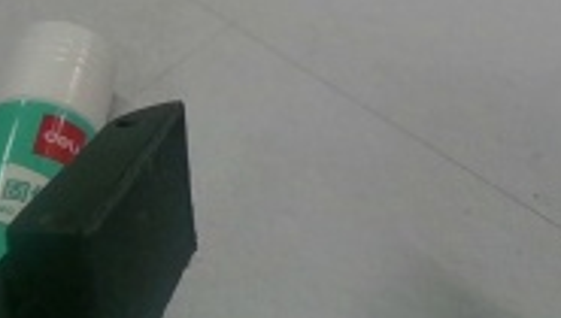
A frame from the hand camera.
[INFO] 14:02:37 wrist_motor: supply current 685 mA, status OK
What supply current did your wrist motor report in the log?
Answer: 685 mA
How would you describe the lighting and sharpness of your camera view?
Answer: Dim and slightly blurry
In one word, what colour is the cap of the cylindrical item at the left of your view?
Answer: White
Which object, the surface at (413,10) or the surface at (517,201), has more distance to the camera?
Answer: The surface at (413,10)
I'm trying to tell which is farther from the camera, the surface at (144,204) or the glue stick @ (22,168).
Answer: The glue stick @ (22,168)
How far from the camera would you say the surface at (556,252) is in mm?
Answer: 140 millimeters
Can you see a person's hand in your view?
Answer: No
